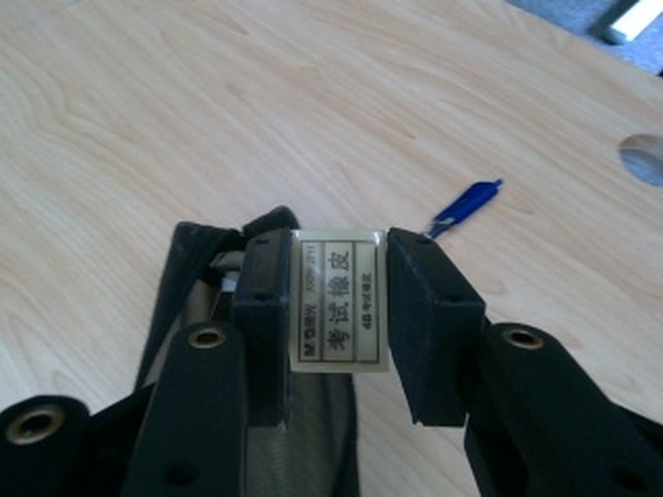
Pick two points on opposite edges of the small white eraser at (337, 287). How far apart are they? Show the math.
Physical span ≈ 3.2 cm
Opposite edges: (337, 230), (337, 371)
Span in pixels = 371 - 230 = 141 px
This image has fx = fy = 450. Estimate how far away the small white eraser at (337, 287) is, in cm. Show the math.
Distance from the camera = focal length * physical span / span in pixels = 450 * 3.2 / 141 = 10.2 cm
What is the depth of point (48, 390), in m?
0.25
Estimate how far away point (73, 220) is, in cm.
30.6
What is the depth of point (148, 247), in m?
0.30
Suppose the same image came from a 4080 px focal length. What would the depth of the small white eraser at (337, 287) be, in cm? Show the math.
Distance from the camera = focal length * physical span / span in pixels = 4080 * 3.2 / 141 = 92.6 cm
